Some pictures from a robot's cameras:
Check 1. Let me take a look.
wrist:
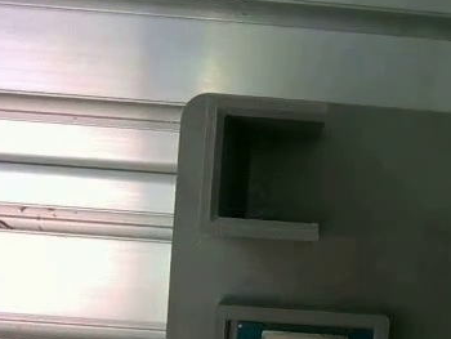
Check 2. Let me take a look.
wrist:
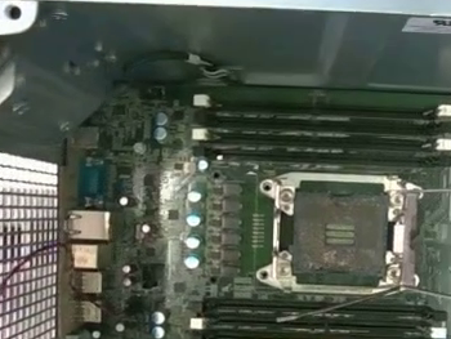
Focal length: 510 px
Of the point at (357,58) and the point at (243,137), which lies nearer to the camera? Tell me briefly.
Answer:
Going with the point at (357,58).
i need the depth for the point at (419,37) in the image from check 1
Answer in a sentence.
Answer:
It's roughly 183 mm from the lens.
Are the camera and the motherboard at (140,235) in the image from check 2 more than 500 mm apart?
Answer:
Nope.
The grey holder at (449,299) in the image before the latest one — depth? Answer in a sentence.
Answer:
I'd estimate 167 mm.
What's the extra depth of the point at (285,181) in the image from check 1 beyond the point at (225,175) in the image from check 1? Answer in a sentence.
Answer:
The point at (285,181) in the image from check 1 is 29 mm farther back.
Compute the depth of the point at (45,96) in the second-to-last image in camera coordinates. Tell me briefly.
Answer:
Somewhere near 194 mm.
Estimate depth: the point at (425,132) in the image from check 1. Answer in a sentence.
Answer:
It's 173 mm away.
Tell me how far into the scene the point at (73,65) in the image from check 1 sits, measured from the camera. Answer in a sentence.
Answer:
That's 194 mm.
